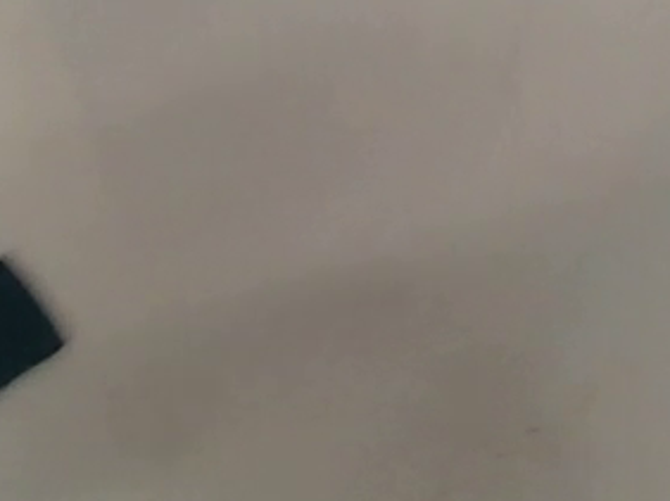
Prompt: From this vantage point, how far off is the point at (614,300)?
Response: ~197 mm

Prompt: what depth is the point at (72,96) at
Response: ~213 mm

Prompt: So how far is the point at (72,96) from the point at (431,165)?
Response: ~84 mm

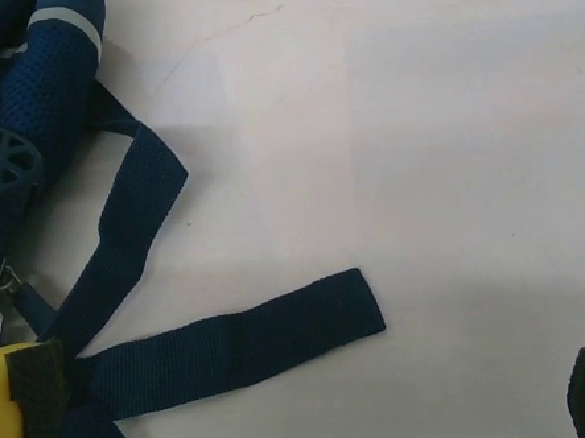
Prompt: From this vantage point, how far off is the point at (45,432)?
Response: ~94 mm

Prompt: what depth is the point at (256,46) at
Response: ~273 mm

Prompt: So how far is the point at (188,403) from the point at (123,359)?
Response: ~27 mm

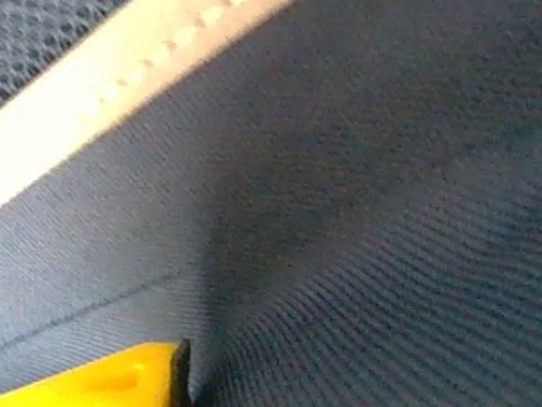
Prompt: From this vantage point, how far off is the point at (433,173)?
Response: ~77 mm

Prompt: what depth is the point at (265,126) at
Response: ~83 mm

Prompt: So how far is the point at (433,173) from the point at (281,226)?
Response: ~21 mm

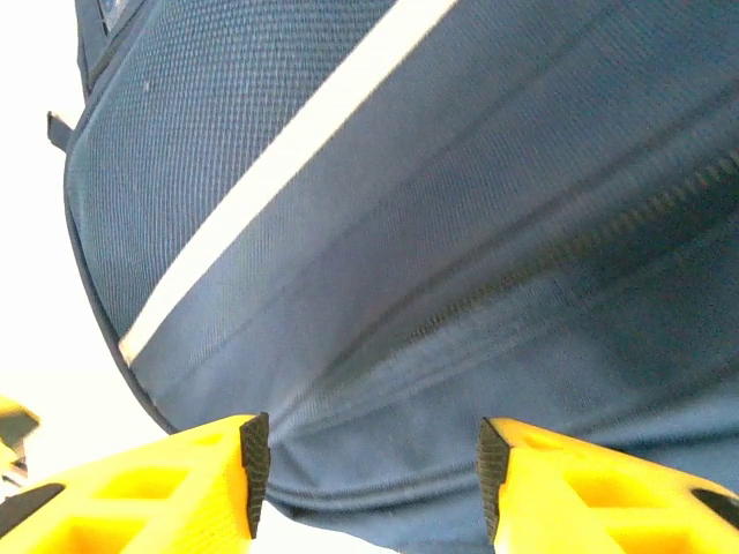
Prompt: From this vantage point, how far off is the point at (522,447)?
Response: ~76 mm

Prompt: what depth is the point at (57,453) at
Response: ~508 mm

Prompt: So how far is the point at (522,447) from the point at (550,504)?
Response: ~15 mm

